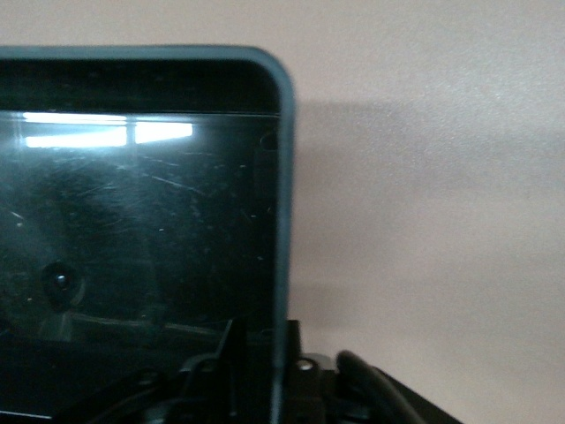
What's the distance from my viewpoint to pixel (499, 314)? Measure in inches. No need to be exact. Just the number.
8
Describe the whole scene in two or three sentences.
A dark, glossy object with a rounded corner and a grey rim fills the left side of the view, its scratched surface showing bright reflections. Behind it is a plain, pale pinkish-beige surface with soft shadows. Black mechanical parts, probably belonging to the gripper, are visible along the bottom edge.
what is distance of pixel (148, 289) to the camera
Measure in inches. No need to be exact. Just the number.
9
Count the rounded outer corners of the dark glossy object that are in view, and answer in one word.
One
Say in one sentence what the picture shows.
The picture shows a dark, shiny, scratched object with a rounded corner against a plain pale surface, with black gripper parts at the bottom.
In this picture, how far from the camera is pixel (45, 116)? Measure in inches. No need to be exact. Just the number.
8
